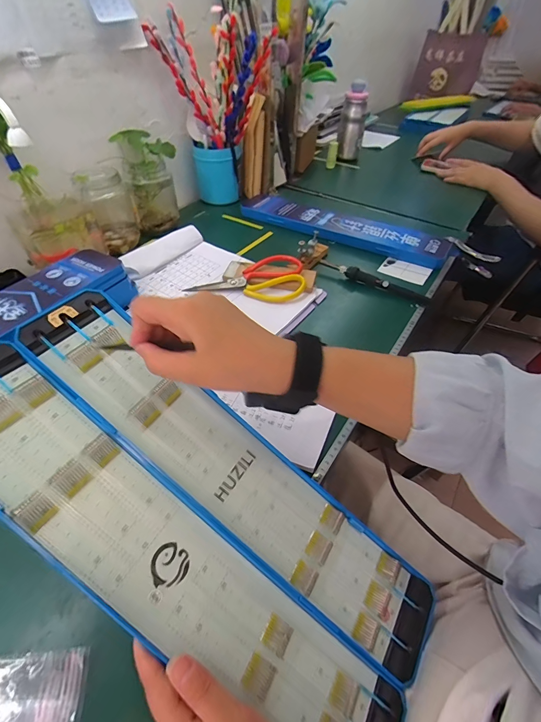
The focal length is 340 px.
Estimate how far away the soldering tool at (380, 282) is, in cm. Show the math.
Edge pixels: (321, 261), (427, 305)
True size across the line of sight ≈ 19.8 cm
Apparent size = sqrt((427 - 321)^2 + (305 - 261)^2) = 115 px
Distance = focal length * true size / apparent size = 340 * 19.8 / 115 = 58.5 cm
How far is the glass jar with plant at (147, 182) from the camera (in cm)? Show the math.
Edge pixels: (134, 128), (171, 230)
True size across the line of sight ≈ 22.1 cm
Apparent size = sqrt((171 - 134)^2 + (230 - 128)^2) = 109 px
Distance = focal length * true size / apparent size = 340 * 22.1 / 109 = 68.9 cm
